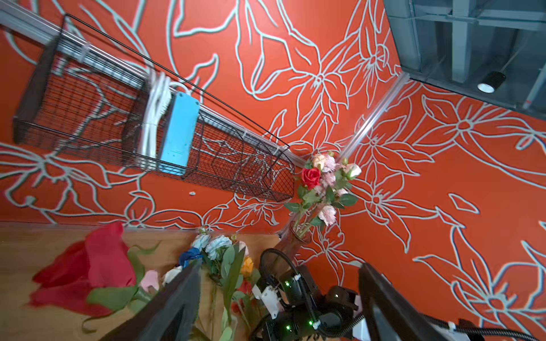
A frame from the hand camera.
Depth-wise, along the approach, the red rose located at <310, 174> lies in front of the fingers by 40 cm.
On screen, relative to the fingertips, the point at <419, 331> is lower.
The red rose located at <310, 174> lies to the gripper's right.
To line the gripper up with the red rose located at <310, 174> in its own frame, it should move 10 cm right and 17 cm down.
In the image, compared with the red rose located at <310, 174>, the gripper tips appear lower.
